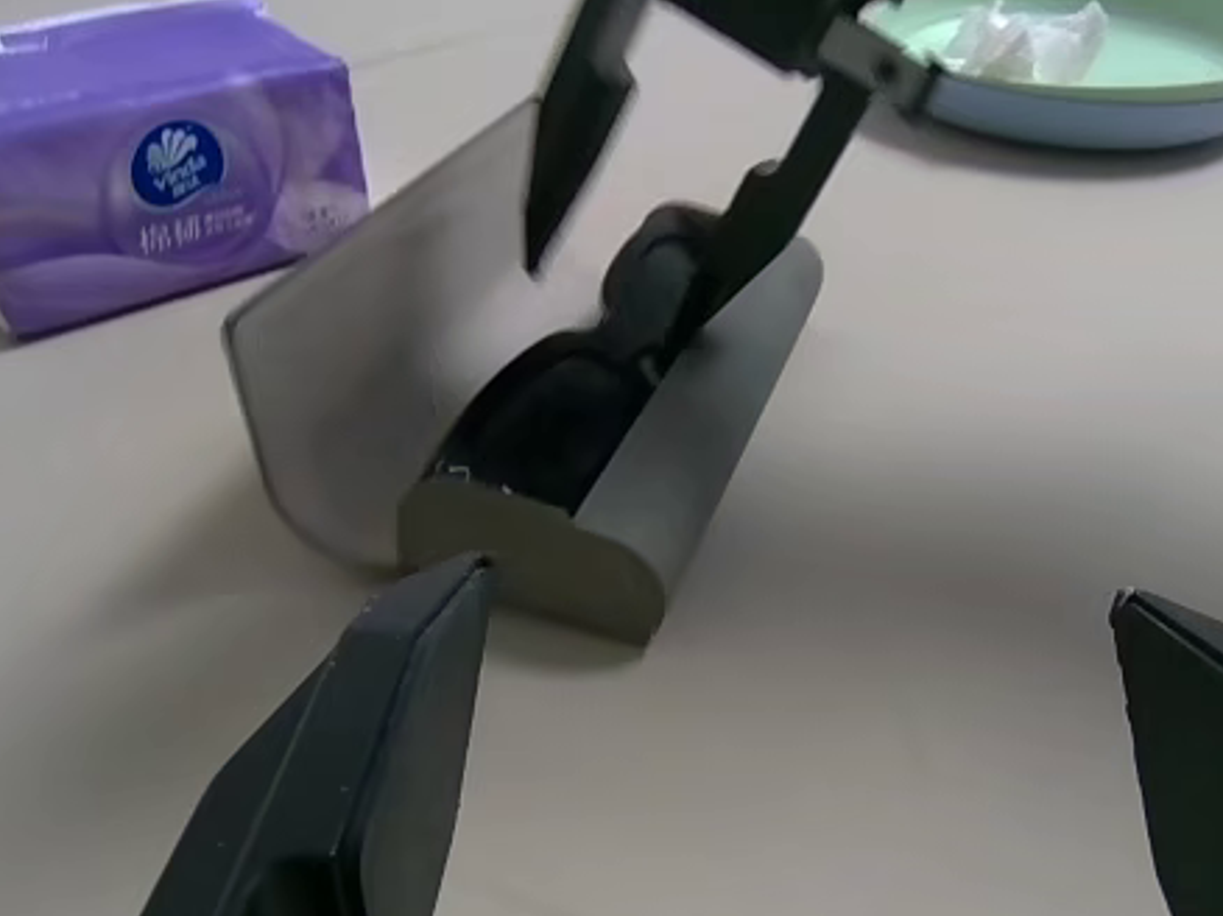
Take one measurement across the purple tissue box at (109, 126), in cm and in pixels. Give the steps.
Actual size ≈ 9.3 cm
Endpoints: (93, 13), (137, 308)
Size in pixels = √((137 − 93)² + (308 − 13)²) = 298 px
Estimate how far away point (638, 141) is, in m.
0.468
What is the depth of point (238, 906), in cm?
7.4
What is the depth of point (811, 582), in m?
0.253
